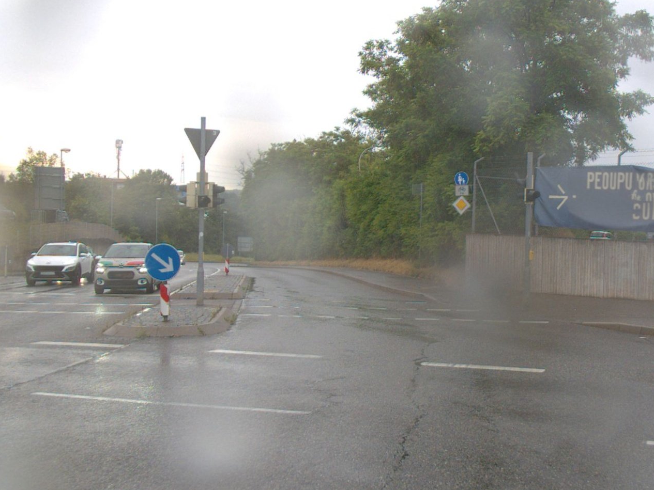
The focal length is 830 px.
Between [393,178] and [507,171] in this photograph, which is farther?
[393,178]

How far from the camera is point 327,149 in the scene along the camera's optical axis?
244 ft

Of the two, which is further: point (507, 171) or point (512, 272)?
point (507, 171)

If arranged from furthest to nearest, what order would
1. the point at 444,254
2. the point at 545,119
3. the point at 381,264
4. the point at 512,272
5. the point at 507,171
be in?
the point at 381,264
the point at 444,254
the point at 507,171
the point at 545,119
the point at 512,272

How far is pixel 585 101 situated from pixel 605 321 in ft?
42.8

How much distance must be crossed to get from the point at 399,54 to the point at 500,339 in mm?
24379

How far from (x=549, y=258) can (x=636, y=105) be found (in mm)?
6402

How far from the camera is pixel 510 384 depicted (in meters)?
8.74

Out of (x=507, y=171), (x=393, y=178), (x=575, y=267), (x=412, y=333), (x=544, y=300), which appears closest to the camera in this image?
(x=412, y=333)

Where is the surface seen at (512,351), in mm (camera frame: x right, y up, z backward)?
(2537, -1395, -11288)

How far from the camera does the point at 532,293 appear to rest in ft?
70.8

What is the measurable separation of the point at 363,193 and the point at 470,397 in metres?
43.3

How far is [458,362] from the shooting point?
10386 millimetres

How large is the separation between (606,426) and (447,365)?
3.58 meters

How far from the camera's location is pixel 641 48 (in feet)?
84.4

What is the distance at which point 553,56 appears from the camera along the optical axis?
24280 mm

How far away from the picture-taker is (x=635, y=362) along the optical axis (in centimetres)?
1035

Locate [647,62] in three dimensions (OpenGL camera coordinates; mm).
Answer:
(10404, 5659, -26371)

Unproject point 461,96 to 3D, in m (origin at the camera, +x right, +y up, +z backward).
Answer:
(4.64, 4.89, -28.45)

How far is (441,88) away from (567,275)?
1037cm

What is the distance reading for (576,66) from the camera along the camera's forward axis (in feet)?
77.9

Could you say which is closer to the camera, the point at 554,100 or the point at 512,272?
the point at 512,272

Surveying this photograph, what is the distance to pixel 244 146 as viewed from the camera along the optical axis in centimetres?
1436
